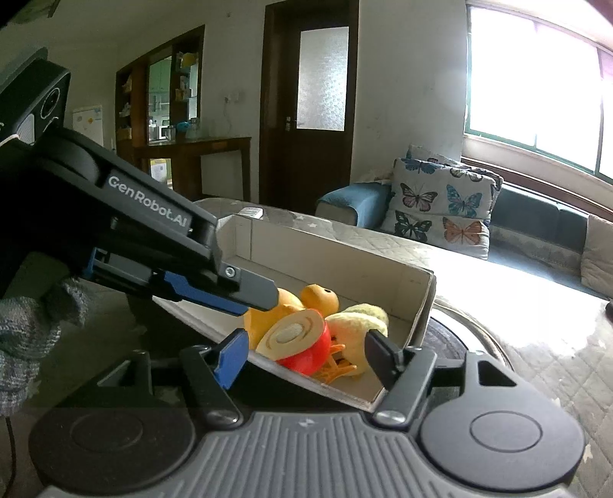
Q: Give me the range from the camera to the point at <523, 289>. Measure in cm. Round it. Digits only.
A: 39
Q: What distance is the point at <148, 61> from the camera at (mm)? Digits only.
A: 2773
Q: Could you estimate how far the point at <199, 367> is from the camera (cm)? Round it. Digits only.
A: 8
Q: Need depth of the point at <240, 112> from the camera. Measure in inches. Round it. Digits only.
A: 90
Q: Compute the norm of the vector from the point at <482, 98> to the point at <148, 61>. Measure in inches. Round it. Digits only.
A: 164
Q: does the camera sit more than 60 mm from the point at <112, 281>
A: Yes.
